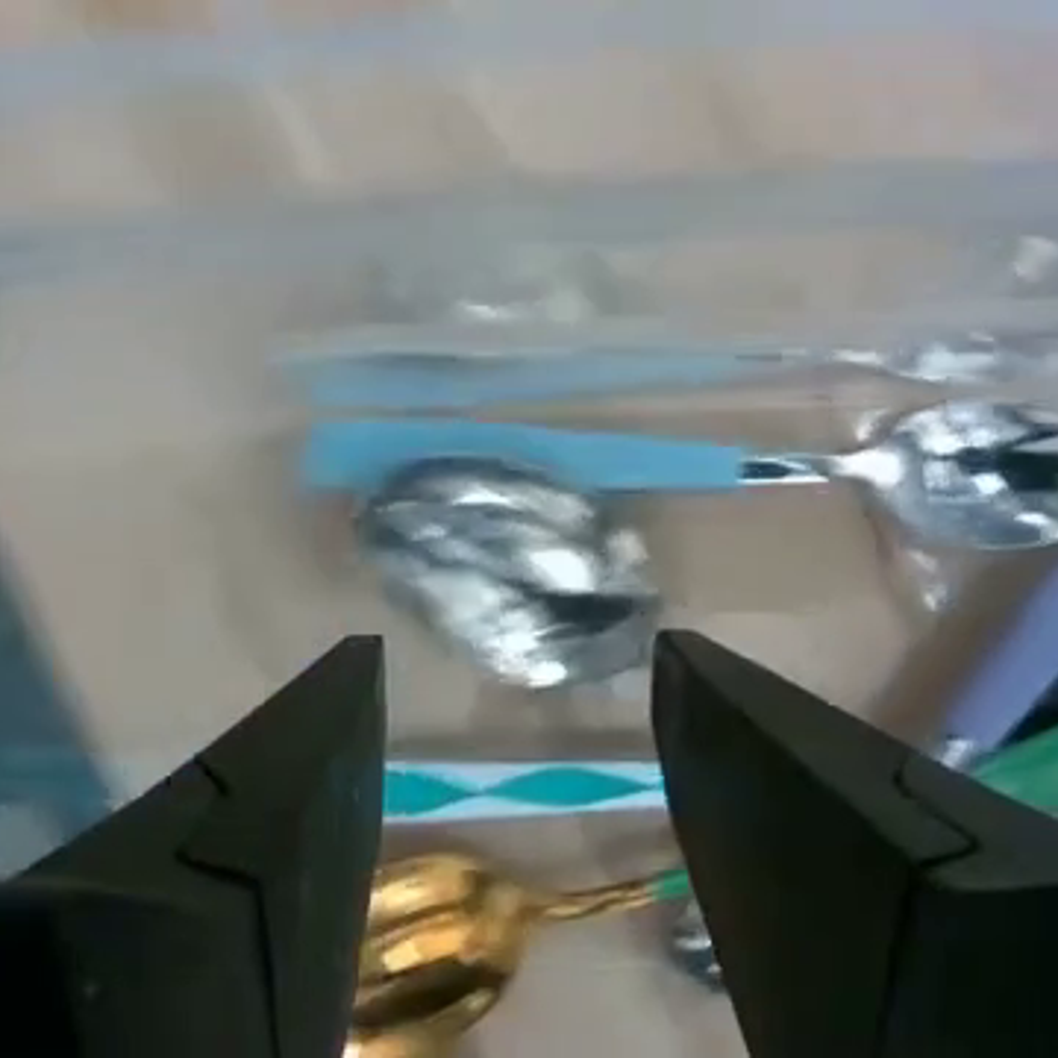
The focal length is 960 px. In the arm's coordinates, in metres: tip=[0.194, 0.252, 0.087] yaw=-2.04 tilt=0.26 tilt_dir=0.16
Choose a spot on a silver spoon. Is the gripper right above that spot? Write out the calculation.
Silver spoon: pixel (506, 556)
Going straight down, the gripper lands at: (574, 539)
Offset right in the picture ≈ -0.015 m
Offset up in the picture ≈ -0.004 m
Picture right, in the arm's axes = (cos(yaw), sin(yaw)) = (cos(-2.04), sin(-2.04)) = (-0.452, -0.892)
Picture up, in the arm's axes = (-sin(yaw), cos(yaw)) = (0.892, -0.452)
Move = offset right × picture right + offset up × picture up = -0.015 × (-0.452, -0.892) + (-0.004) × (0.892, -0.452) = (0.003, 0.015) m
Goal = tip + move = (0.194, 0.252) + (0.003, 0.015) = (0.197, 0.267) m
Length of the move = √(0.003² + 0.015²) = 0.015 m
Lined up (within 0.02 m)? 0.015 < 0.02, so yes
